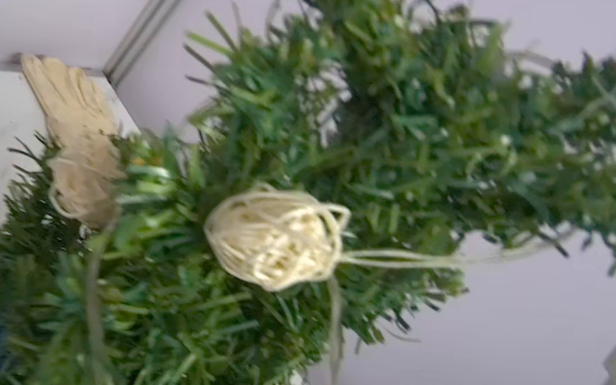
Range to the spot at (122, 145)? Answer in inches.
4.7 inches
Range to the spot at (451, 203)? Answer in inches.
6.1 inches
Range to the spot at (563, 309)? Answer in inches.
26.5 inches
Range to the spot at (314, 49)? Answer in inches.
4.9 inches
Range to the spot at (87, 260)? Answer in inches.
4.6 inches
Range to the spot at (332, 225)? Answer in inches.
5.0 inches
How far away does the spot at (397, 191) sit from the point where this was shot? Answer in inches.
5.7 inches
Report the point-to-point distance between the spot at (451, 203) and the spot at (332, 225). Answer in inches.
1.8 inches
